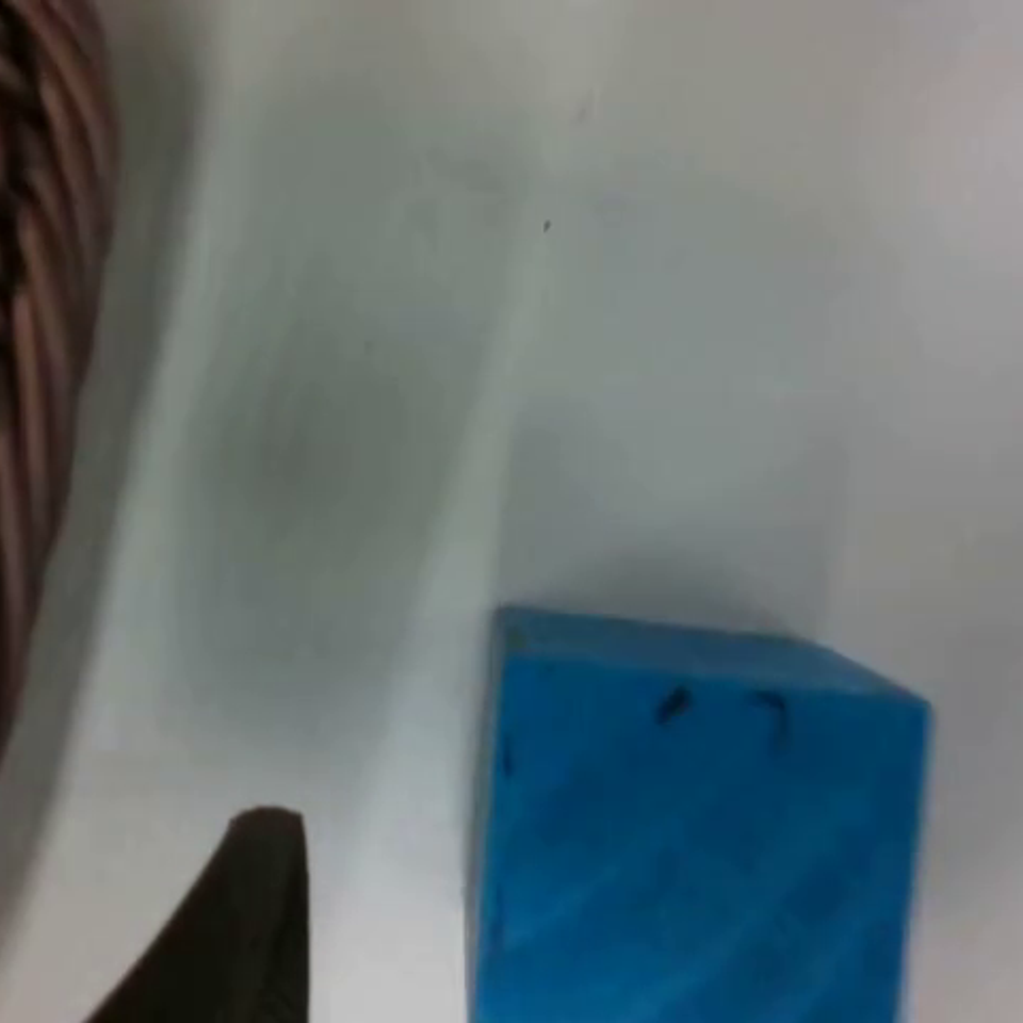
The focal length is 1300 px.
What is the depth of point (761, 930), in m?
0.146
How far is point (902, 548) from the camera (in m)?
0.192
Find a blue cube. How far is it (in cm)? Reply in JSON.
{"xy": [697, 825], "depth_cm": 14.6}
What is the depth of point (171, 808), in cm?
20.0
